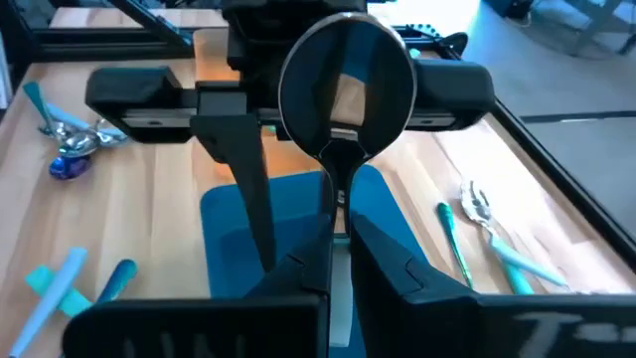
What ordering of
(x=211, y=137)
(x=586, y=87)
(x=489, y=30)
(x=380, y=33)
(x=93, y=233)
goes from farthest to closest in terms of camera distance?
(x=489, y=30)
(x=586, y=87)
(x=93, y=233)
(x=211, y=137)
(x=380, y=33)

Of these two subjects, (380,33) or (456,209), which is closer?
(380,33)

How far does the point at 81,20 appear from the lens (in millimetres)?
582

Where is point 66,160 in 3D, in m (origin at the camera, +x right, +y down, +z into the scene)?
(-0.287, -0.021, 0.366)

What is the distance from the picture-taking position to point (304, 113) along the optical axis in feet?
0.350

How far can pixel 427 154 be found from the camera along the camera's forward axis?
0.471 meters

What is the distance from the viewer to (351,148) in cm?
11.0

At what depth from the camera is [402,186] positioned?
426mm

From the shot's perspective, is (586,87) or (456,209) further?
(586,87)

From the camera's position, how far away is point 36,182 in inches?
14.20

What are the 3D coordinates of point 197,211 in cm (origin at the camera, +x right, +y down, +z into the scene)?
(-13.5, 3.7, 36.4)

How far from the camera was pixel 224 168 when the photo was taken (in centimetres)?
40.8

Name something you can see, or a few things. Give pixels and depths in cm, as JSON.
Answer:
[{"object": "spoon", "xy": [346, 85], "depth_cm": 10.3}]

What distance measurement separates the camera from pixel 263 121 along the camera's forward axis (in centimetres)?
16.4

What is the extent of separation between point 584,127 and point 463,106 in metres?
2.608

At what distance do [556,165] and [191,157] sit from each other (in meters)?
0.513

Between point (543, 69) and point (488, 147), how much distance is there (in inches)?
105.30

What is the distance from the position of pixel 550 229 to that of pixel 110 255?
511 millimetres
